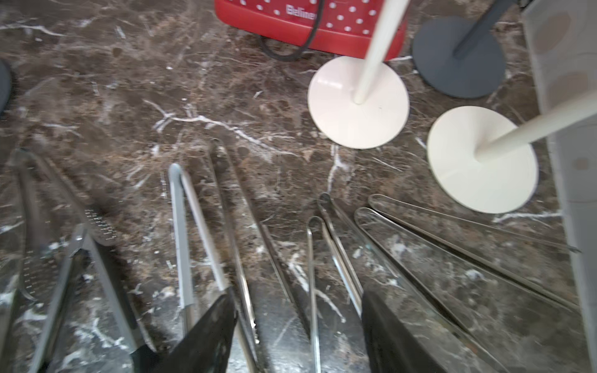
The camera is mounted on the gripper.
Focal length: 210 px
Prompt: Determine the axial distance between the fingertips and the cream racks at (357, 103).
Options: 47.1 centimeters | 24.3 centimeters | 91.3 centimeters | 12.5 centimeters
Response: 24.3 centimeters

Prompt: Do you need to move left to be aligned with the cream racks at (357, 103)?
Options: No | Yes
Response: No

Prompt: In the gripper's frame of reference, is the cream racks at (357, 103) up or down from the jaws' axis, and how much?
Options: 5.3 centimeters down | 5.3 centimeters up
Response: 5.3 centimeters up

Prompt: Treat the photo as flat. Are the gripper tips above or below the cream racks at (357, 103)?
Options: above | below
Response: below

